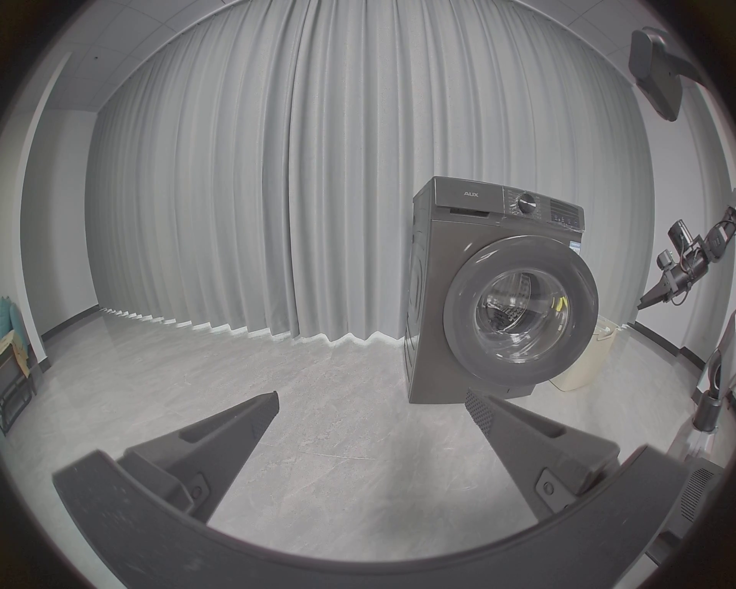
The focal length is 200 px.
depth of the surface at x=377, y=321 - 1.24 m.
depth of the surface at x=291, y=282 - 1.11 m.
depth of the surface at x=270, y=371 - 0.93 m.
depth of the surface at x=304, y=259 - 1.09 m.
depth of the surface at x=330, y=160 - 0.91 m.
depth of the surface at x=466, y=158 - 0.87 m.
